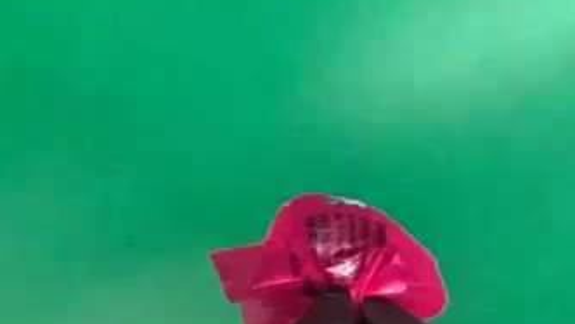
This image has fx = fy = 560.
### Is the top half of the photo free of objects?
Yes, only the plain background shows there.

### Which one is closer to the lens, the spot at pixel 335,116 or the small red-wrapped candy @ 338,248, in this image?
The small red-wrapped candy @ 338,248

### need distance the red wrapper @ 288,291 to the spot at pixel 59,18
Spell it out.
Four inches

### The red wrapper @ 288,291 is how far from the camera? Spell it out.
Four inches

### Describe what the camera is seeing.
A shiny pinkish-red wrapped item, which looks like a candy, is near the bottom of the view against a plain green background. Dark shapes, probably the gripper's fingertips, show at the bottom edge in front of it.

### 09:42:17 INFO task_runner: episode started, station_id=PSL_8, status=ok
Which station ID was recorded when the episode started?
The recorded station ID was PSL_8.

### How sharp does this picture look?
Soft and somewhat blurry

